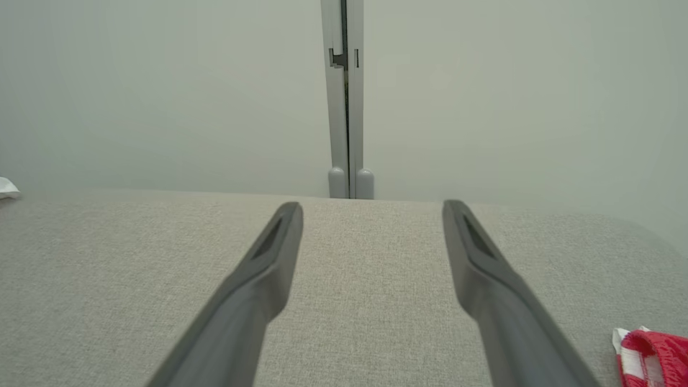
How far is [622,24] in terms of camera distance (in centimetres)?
57.8

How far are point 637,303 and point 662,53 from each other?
53.3 centimetres

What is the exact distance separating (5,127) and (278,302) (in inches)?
46.87

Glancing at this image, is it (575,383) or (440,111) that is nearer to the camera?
(575,383)

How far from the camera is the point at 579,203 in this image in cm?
76.4

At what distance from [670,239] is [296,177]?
88.3 centimetres

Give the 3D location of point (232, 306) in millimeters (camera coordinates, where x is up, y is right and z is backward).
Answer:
(-24, -23, -76)

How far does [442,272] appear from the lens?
35.3 cm

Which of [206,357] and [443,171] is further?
[443,171]

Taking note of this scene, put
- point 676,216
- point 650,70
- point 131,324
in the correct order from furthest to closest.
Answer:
point 676,216 > point 650,70 > point 131,324

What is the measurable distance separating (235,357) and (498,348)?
0.051 m

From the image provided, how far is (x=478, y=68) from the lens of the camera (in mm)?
663

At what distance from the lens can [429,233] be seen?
0.412 meters

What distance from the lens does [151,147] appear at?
0.874 m

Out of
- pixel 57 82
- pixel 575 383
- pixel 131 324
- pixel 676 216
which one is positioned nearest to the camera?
pixel 575 383

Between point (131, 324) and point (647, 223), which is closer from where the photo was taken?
point (131, 324)

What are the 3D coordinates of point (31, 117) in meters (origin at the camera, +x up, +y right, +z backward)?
(0.187, -0.770, -0.875)

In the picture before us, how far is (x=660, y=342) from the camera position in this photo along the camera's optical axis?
23.9 centimetres

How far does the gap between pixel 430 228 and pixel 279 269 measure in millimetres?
358

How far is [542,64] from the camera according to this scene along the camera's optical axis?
0.638 m

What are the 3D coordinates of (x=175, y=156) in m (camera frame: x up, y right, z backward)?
(0.091, -0.409, -0.878)

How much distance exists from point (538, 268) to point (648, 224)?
634 mm

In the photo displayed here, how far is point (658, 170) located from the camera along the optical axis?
69.5cm
